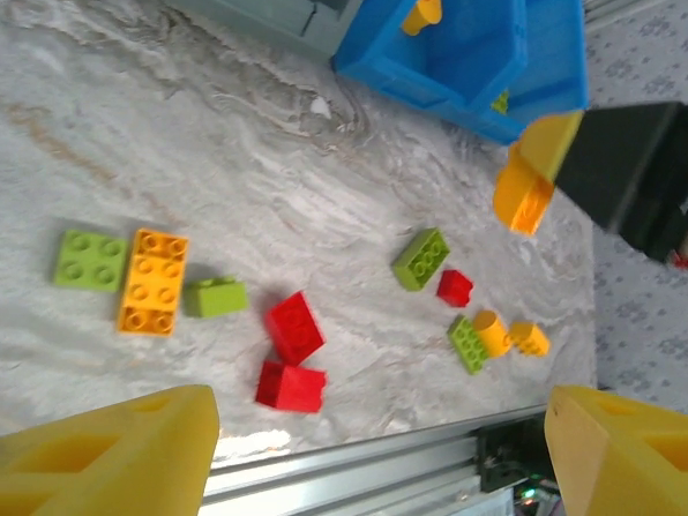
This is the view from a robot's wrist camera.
Closer to the gripper's fingertips: the green lego seen at 427,251 or the red lego seen at 291,324?
The red lego.
Is the end effector positioned to the right of the green brick seen at 90,262? Yes or no?
Yes.
The green brick seen at 90,262 is where the green lego seen at 427,251 needs to go. Does it have to move closer to the camera or farther from the camera?
Closer.
